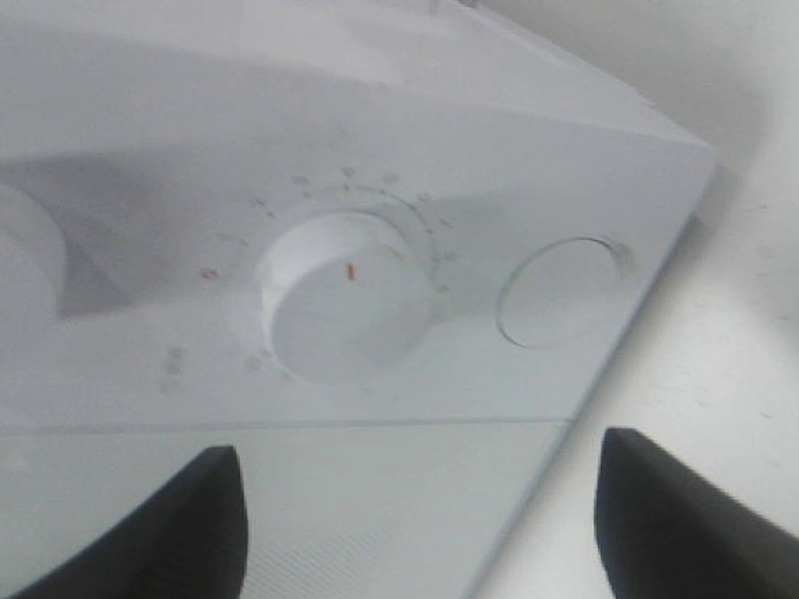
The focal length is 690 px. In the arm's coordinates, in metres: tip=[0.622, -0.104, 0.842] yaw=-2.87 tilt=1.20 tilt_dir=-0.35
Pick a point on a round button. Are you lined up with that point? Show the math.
Round button: pixel (565, 291)
Going straight down, the gripper lands at: (797, 480)
Offset right in the image: about -0.030 m
Offset up in the image: about 0.049 m
Image right, in the arm's axes = (cos(yaw), sin(yaw)) = (cos(-2.87), sin(-2.87)) = (-0.963, -0.268)
Image up, in the arm's axes = (-sin(yaw), cos(yaw)) = (0.268, -0.963)
Move = offset right * image right + offset up * image up = -0.030 * (-0.963, -0.268) + 0.049 * (0.268, -0.963) = (0.042, -0.039) m
Goal = tip + move = (0.622, -0.104) + (0.042, -0.039) = (0.664, -0.143) m
Distance to move = sqrt(0.042^2 + (-0.039)^2) = 0.057 m
Lined up (within 0.02 m)? 0.057 >= 0.02, so no
